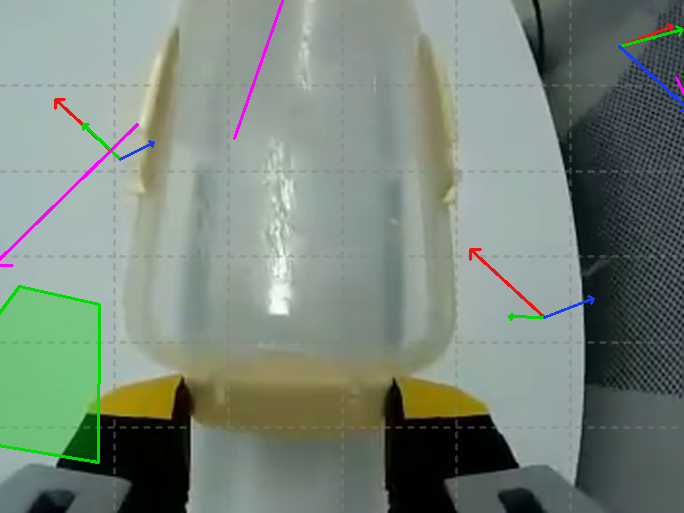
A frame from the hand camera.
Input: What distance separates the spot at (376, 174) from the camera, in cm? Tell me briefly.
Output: 19.6 cm or so.
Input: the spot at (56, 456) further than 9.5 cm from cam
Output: Yes
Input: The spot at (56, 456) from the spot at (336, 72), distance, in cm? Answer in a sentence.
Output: I get 26.7 cm.
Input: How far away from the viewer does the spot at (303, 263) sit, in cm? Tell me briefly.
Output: Maybe 18.5 cm.
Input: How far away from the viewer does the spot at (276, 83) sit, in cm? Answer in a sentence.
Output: It's 19.2 cm away.
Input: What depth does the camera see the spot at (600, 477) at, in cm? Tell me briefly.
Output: Maybe 20.2 cm.
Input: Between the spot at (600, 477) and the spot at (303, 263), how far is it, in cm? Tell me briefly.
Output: Roughly 24.3 cm.
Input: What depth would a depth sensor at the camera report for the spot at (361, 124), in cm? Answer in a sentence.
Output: It's roughly 19.9 cm from the lens.
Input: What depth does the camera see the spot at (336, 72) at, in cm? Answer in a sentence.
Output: It's roughly 19.8 cm from the lens.
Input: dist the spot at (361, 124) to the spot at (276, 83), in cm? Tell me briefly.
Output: Best guess: 4.8 cm.
